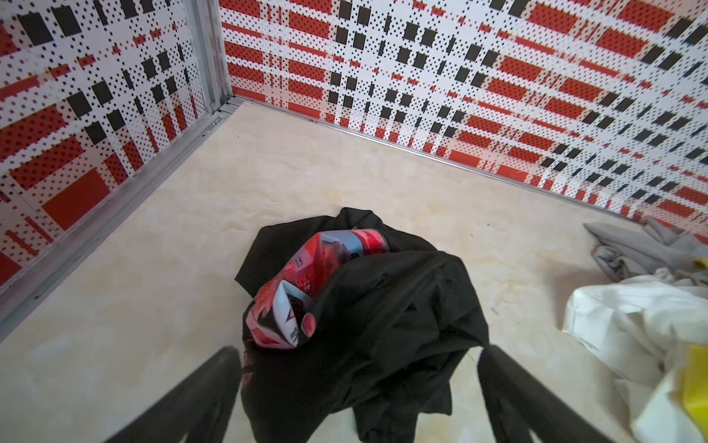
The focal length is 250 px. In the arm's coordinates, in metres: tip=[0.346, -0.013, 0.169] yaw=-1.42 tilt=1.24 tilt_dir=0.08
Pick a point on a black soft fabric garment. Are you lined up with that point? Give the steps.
Black soft fabric garment: at (383, 326)
Spot straight below the gripper: (326, 411)
Error right in the image ~ 0.034 m
Error up in the image ~ 0.042 m
Image right, in the arm's axes = (cos(yaw), sin(yaw)) = (cos(-1.42), sin(-1.42)) = (0.150, -0.989)
Image up, in the arm's axes = (-sin(yaw), cos(yaw)) = (0.989, 0.150)
Move = error right * image right + error up * image up = 0.034 * (0.150, -0.989) + 0.042 * (0.989, 0.150) = (0.047, -0.027) m
Goal = tip + move = (0.346, -0.013) + (0.047, -0.027) = (0.393, -0.040) m
Distance to move = sqrt(0.047**2 + (-0.027)**2) = 0.054 m
Lined up (within 0.02 m)? 0.054 >= 0.02, so no
